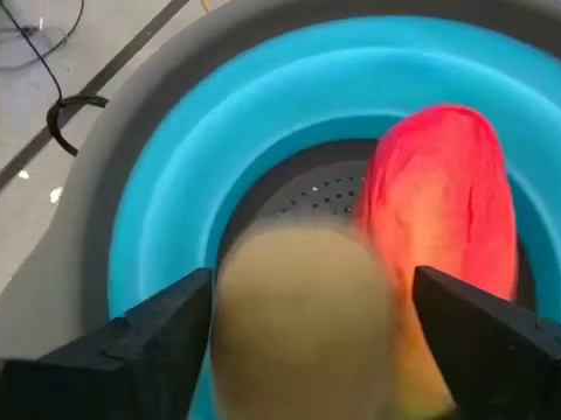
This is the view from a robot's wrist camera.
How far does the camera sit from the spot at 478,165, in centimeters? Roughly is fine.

Its depth is about 12 cm.

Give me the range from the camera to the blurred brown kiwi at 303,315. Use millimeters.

Roughly 100 mm from the viewpoint.

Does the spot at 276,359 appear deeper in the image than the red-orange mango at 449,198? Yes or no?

no

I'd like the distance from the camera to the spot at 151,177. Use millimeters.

The depth is 127 mm.

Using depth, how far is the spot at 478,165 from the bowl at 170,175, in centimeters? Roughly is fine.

They're about 10 cm apart.

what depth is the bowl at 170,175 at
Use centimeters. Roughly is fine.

13 cm.

